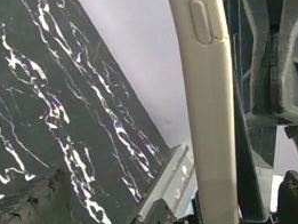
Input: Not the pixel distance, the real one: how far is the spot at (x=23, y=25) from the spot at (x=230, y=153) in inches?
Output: 18.5 inches
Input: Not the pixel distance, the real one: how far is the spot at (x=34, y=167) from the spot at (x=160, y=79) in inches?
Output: 14.2 inches
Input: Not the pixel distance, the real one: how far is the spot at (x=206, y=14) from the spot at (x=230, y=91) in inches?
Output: 0.9 inches
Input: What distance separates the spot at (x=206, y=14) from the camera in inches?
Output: 4.3 inches
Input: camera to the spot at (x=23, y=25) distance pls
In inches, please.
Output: 22.2 inches
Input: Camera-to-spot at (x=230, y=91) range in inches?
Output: 4.9 inches
